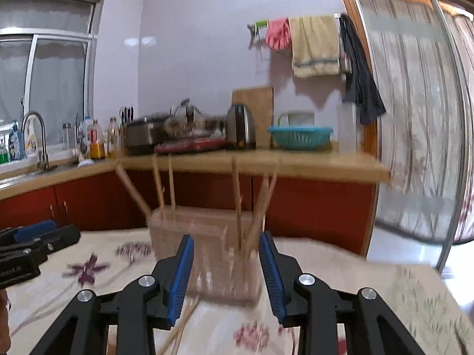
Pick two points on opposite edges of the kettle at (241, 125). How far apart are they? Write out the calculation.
True size: about 13.5 cm
Endpoints: (225, 126), (254, 125)
Size in the image = sqrt((254 - 225)^2 + (126 - 125)^2) = 29 px
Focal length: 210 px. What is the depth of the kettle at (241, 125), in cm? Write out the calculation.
Depth = focal length * true size / size in the image = 210 * 13.5 / 29 = 97.8 cm
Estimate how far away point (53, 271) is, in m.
0.37
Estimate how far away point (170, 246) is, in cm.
32.4
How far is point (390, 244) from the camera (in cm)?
107.2
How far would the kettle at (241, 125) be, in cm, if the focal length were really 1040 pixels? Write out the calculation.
Depth = focal length * true size / size in the image = 1040 * 13.5 / 29 = 484.1 cm
